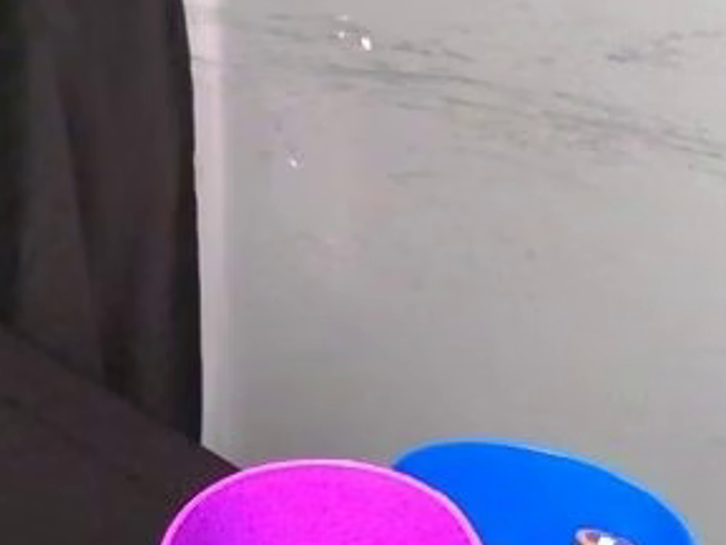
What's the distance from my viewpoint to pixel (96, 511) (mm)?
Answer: 511 mm
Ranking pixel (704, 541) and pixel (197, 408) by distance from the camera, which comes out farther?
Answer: pixel (197, 408)
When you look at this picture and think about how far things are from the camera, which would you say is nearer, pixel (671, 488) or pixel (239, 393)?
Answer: pixel (671, 488)
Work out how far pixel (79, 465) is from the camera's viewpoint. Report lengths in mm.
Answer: 549 mm
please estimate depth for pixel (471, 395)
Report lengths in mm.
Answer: 821 mm
